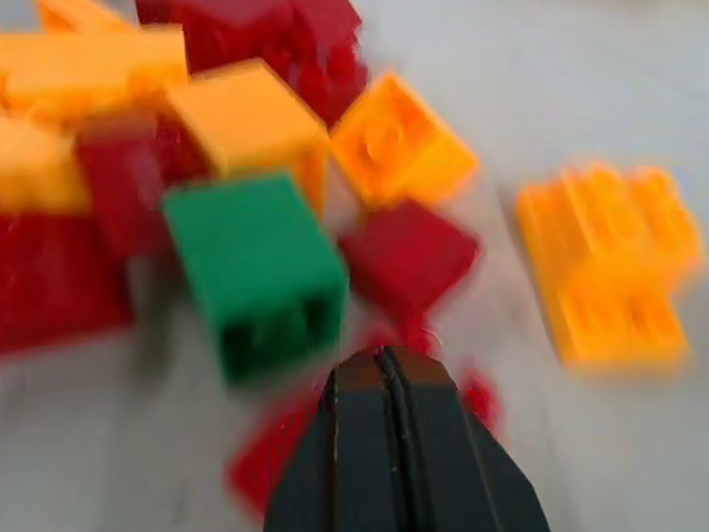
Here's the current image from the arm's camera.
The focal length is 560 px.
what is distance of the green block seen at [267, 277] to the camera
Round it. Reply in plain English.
It's roughly 5 inches from the lens.
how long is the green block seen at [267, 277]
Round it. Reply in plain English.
About 2 inches, I think.
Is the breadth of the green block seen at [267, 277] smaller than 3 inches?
Yes.
